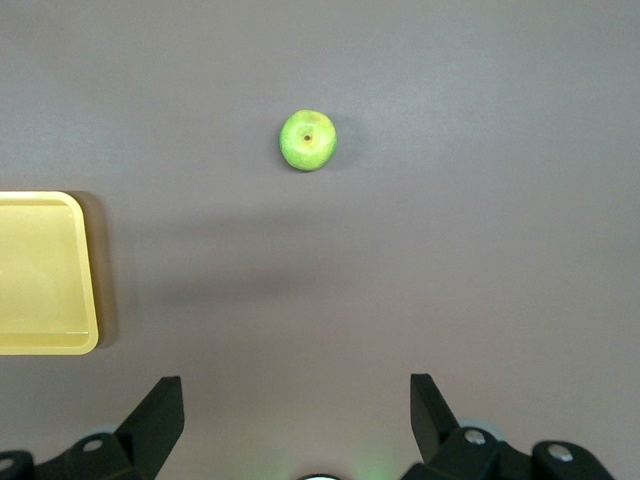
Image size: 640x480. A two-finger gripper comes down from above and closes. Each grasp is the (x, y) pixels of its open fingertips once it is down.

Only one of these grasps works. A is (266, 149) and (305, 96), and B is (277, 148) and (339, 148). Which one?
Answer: B

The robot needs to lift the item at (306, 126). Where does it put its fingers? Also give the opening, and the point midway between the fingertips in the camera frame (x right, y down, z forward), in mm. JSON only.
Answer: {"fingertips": [[290, 167], [328, 113]], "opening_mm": 90, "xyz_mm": [-19, -140, 539]}

